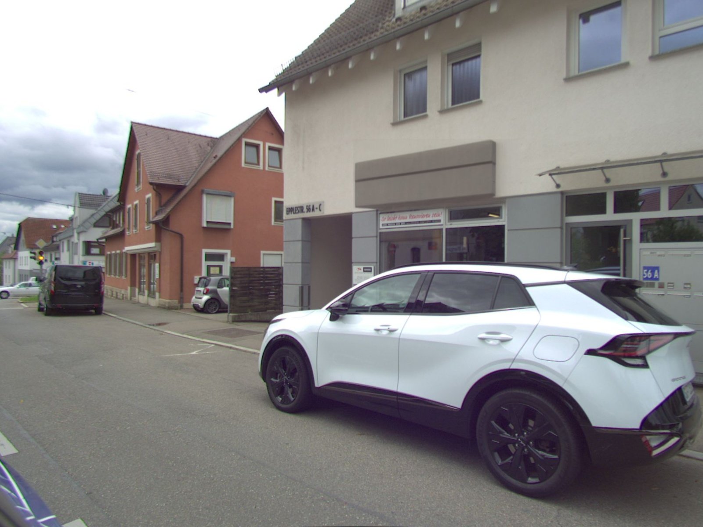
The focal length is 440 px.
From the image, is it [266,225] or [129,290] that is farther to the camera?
[129,290]

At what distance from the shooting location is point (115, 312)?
19.0m

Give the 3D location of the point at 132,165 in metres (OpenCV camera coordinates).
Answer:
(-12.53, -5.45, 25.31)

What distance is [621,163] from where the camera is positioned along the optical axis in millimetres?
6247

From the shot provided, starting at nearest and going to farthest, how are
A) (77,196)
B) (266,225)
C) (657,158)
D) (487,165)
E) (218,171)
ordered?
1. (657,158)
2. (487,165)
3. (218,171)
4. (266,225)
5. (77,196)

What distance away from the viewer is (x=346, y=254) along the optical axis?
41.8 ft

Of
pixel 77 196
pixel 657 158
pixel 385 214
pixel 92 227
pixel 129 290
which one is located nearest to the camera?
pixel 657 158

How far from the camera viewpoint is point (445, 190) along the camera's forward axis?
8153 mm

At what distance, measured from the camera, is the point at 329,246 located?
40.3ft

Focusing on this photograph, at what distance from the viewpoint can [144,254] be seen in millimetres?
23811

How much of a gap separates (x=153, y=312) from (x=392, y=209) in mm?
13895

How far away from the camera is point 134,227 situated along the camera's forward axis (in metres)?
24.8

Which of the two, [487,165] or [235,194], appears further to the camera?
[235,194]

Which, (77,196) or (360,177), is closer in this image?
(360,177)

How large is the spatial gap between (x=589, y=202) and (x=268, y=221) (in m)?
16.9

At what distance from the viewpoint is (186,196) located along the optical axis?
1995 centimetres

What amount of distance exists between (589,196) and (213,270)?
56.4 feet

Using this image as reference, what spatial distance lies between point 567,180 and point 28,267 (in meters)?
94.4

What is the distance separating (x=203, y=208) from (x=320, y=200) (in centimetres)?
1162

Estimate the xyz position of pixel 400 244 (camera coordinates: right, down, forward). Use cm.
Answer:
(138, -52, 1215)

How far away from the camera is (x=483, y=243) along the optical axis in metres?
25.6

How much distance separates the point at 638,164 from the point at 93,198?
53.7m

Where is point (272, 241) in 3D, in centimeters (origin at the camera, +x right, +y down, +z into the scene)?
(-410, -112, 2275)
